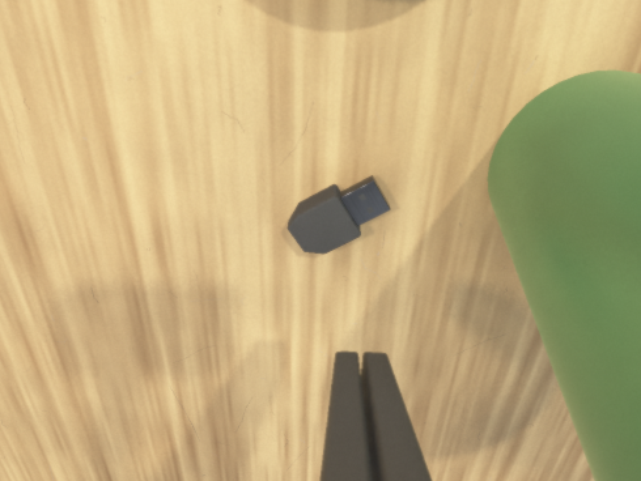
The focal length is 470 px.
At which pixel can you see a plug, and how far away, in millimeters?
(336,216), 148 millimeters

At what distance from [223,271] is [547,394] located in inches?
5.84

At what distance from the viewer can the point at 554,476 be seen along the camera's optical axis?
0.769 ft

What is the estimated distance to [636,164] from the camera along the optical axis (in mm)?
84

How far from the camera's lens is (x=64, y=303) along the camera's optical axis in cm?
18.0

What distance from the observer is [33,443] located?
0.225 metres

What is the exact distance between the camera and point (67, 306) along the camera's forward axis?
0.181 meters

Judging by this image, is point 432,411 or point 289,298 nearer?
point 289,298

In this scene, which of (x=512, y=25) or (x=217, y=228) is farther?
(x=217, y=228)

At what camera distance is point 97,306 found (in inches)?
7.13

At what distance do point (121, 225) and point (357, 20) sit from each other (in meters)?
0.102

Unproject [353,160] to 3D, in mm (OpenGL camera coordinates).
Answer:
(10, 25, -149)

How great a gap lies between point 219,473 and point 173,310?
0.105 m

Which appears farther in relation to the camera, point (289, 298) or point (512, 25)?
point (289, 298)

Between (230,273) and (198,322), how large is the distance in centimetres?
2.8

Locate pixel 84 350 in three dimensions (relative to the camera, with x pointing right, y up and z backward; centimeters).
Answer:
(-9.6, -4.5, -19.3)

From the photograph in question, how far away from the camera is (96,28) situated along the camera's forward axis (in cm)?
13.0

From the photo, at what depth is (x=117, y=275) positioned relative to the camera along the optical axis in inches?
6.82
